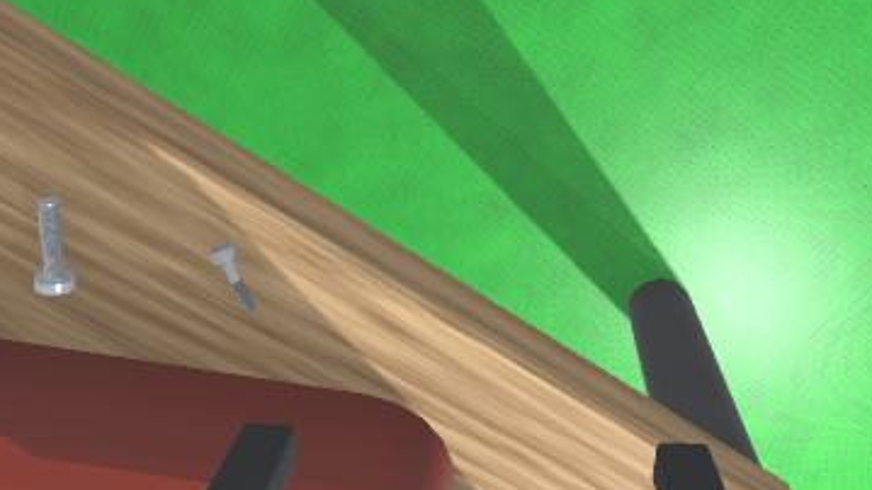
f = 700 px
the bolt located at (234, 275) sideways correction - Left: 8.0 centimetres
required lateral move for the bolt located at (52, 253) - Left
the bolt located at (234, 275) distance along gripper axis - 8.1 centimetres
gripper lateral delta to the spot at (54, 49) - Left: 13.5 centimetres
